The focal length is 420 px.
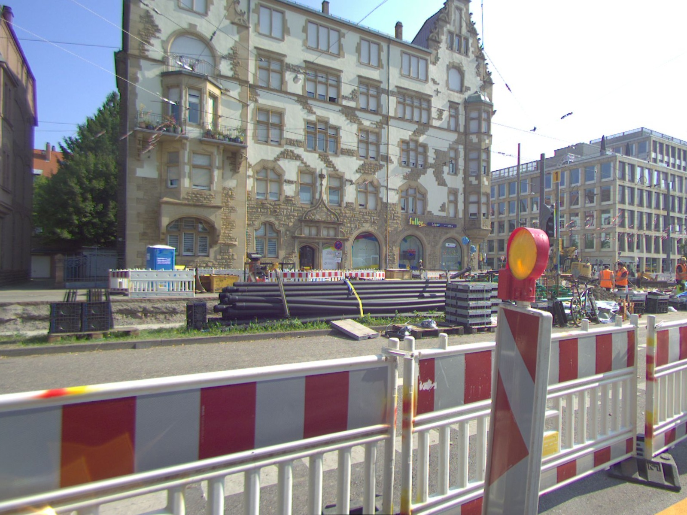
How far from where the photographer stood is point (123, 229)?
24.6m

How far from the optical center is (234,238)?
27210 millimetres

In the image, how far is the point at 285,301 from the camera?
26.6 ft

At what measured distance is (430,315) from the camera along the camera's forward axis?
8.30 m

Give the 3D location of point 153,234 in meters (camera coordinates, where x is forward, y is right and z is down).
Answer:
(25.16, -10.93, -1.26)

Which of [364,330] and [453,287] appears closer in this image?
[364,330]

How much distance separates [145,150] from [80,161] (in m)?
23.2

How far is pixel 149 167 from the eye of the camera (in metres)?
25.0

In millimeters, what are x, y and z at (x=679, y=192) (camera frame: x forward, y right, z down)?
(76059, 63197, -11871)

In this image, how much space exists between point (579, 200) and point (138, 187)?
7006 centimetres

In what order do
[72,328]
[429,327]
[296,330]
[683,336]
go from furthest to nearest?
[429,327], [296,330], [72,328], [683,336]

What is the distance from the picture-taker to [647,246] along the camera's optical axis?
70.9 m

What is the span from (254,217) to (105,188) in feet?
78.2

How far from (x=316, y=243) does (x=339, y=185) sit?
15.0 ft

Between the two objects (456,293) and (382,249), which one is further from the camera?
(382,249)

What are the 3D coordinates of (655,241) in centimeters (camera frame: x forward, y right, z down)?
(7222, 5549, -273)

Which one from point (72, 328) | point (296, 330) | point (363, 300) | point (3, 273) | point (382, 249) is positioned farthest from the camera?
point (382, 249)

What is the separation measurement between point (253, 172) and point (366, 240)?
9.97m

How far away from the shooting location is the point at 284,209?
2907cm

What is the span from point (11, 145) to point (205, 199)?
42.5 ft

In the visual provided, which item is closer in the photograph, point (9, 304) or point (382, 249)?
point (9, 304)

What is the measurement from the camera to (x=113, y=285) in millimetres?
19891

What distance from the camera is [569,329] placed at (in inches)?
330
